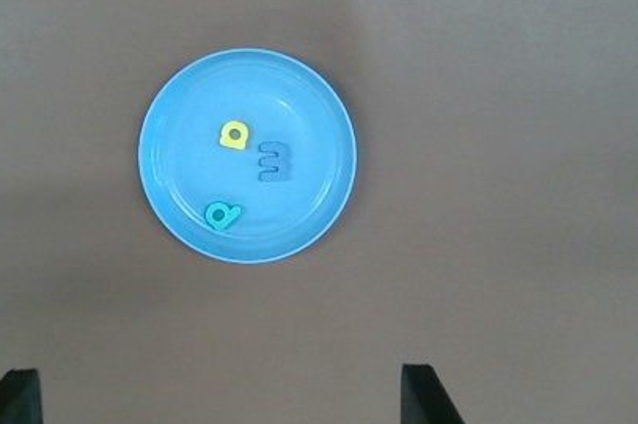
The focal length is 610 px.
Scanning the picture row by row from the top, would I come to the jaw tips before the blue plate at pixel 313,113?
No.
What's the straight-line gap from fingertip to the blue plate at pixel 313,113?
That's about 41.7 cm.
